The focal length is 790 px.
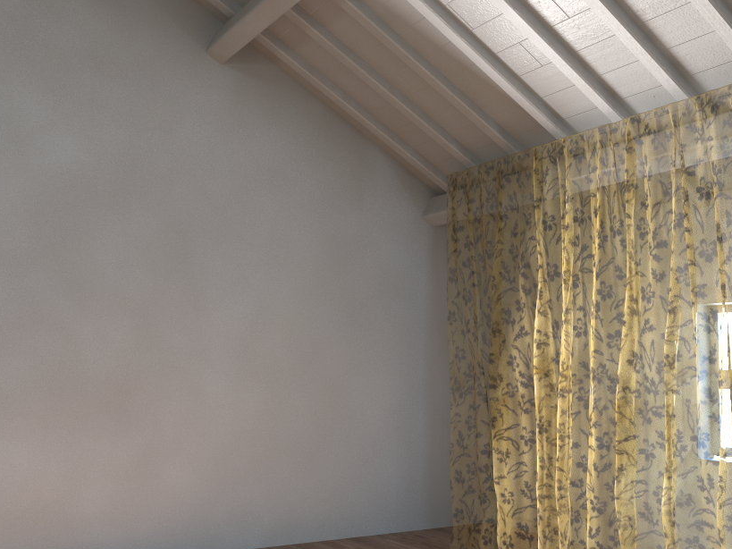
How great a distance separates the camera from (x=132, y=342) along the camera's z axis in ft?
15.9

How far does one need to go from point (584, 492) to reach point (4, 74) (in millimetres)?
11532

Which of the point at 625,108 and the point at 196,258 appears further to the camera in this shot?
the point at 196,258

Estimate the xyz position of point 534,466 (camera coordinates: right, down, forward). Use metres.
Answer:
(3.15, 3.58, 14.63)

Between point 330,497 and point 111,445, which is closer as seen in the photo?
point 111,445

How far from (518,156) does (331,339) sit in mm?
10282

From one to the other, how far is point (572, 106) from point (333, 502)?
3057mm

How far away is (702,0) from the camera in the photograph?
11.7 ft

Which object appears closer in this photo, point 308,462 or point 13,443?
point 13,443

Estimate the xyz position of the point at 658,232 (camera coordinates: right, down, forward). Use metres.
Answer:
(4.84, -0.69, 13.10)

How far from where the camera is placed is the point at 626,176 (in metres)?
20.8

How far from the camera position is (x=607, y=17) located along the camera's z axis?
3.88 metres

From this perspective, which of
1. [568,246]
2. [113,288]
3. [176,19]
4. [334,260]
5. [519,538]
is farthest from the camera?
[568,246]

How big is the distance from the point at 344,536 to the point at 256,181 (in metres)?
2.53

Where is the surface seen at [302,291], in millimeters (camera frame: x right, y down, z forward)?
(-441, 116, 5516)

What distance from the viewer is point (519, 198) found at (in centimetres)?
1522

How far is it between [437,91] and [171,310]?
218cm

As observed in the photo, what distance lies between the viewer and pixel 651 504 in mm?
12374

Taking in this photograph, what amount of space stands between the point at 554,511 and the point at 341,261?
59.3 ft

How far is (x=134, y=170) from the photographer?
16.3 feet

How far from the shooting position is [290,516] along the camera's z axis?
17.4ft

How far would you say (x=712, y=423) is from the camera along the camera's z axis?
39.1 ft

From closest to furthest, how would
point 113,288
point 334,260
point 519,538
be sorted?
point 113,288, point 334,260, point 519,538
